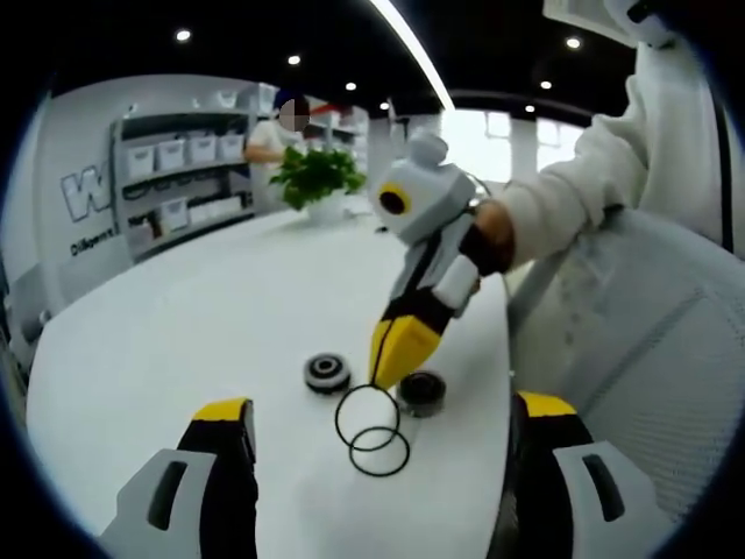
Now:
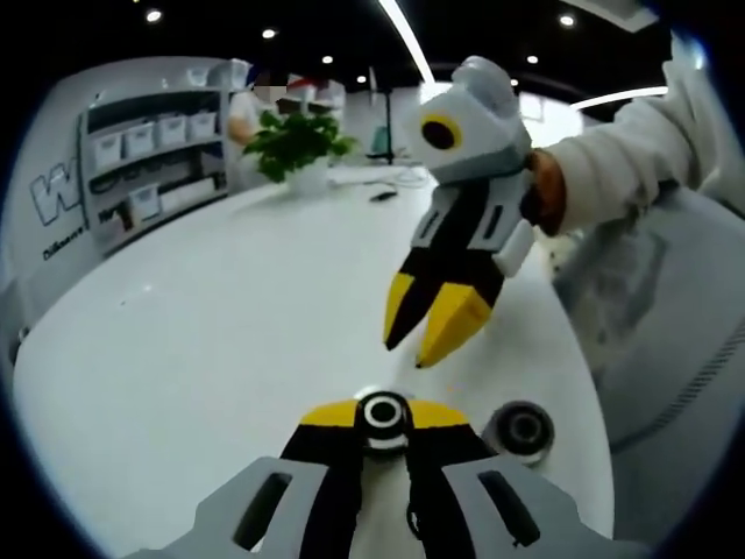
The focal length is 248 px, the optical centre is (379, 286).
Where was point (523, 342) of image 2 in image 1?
[455, 342]
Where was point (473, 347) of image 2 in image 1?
hidden
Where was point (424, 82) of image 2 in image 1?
[444, 109]
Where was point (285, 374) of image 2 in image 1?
[287, 347]
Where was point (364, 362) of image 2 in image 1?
[337, 343]
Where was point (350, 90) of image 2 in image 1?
[374, 116]
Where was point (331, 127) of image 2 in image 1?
[345, 163]
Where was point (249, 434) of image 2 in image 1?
[257, 377]
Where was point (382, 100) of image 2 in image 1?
[400, 130]
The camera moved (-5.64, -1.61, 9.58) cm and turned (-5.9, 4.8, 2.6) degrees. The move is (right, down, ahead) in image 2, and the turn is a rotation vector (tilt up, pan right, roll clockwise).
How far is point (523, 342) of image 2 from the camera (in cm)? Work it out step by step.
In image 1: (455, 342)
Lens distortion: too large to triangulate
Depth ≈ 17.9 cm
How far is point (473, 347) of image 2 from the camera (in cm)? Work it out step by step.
In image 1: hidden, so can't triangulate
Depth ≈ 18.1 cm
